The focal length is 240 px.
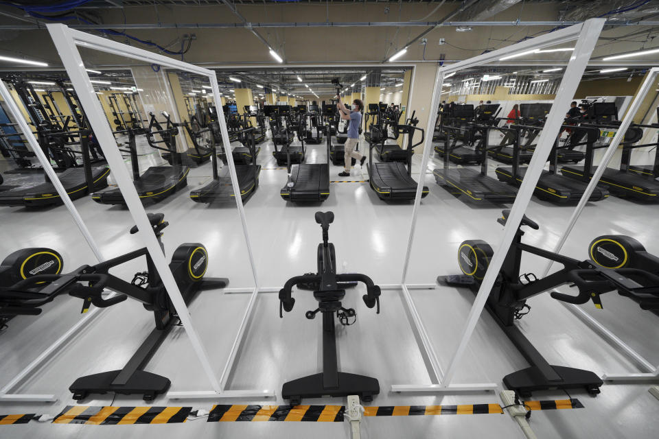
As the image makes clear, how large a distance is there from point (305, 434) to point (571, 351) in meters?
2.32

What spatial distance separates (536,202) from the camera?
5.12 metres

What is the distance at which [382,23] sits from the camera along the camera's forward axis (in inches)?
220

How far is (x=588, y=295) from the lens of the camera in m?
1.42

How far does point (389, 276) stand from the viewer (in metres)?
2.99

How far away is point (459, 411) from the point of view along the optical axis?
68.0 inches

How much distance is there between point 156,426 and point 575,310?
3799mm

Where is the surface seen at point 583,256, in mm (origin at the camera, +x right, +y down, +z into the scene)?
(3459, 509, 3328)

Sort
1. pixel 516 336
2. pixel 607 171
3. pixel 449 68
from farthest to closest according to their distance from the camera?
1. pixel 607 171
2. pixel 516 336
3. pixel 449 68

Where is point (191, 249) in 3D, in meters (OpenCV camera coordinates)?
(-1.45, 0.31, 2.56)

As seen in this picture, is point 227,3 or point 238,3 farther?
point 238,3

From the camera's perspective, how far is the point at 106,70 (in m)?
8.35

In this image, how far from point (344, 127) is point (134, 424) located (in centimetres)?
1136

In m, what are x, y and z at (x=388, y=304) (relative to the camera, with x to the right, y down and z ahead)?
(0.62, 0.90, 2.59)

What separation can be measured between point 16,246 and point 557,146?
1028 centimetres

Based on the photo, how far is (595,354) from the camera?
2.08 meters

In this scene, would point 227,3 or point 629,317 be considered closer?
point 629,317

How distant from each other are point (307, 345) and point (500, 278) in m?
1.82

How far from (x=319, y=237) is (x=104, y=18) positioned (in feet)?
35.7

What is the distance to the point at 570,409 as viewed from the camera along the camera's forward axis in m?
1.72

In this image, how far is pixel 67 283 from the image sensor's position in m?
1.53

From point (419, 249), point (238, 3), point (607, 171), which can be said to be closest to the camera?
point (419, 249)

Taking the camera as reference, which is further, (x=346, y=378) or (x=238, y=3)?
(x=238, y=3)
